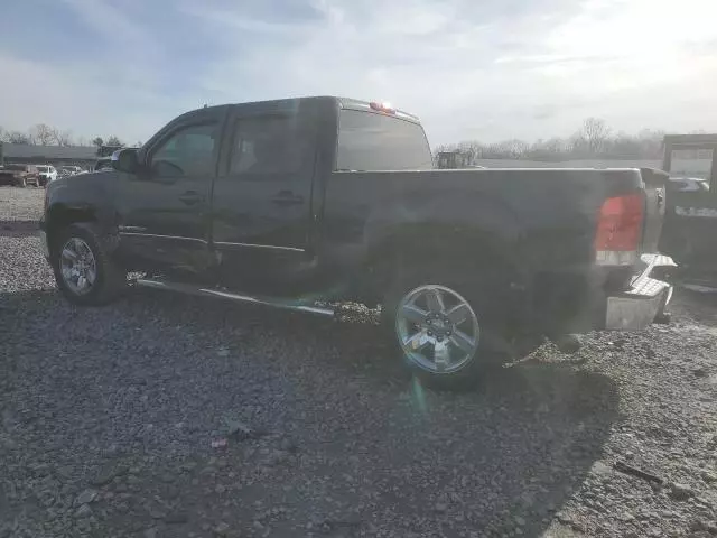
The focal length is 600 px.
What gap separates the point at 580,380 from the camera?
4.58 meters

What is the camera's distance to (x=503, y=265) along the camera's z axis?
4066mm

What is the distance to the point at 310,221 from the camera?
4809mm

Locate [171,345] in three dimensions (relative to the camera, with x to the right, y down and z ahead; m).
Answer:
(-1.63, 0.67, 5.22)

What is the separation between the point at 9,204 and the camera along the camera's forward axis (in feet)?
79.8

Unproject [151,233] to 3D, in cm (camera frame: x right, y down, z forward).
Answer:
(-205, -35, 591)

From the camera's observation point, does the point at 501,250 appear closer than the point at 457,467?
No

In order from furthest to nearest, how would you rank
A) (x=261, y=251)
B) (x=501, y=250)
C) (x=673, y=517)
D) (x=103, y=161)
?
(x=103, y=161), (x=261, y=251), (x=501, y=250), (x=673, y=517)

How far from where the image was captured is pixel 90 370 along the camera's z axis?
180 inches

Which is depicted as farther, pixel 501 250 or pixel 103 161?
pixel 103 161

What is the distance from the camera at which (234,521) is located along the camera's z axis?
2.74 metres

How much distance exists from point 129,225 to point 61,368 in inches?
75.8

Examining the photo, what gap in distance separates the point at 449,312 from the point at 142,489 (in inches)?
90.0

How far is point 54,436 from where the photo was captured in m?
3.49

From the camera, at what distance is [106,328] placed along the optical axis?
5.68 m

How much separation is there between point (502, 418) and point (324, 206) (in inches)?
82.3

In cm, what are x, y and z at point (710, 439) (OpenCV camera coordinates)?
(216, 105, 365)

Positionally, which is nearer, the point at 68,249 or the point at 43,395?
the point at 43,395

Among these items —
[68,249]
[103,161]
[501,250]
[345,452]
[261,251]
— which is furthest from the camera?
[103,161]

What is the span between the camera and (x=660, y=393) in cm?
437

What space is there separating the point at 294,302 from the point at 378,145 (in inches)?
65.5

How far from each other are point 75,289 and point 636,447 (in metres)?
5.67

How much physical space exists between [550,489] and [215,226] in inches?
142
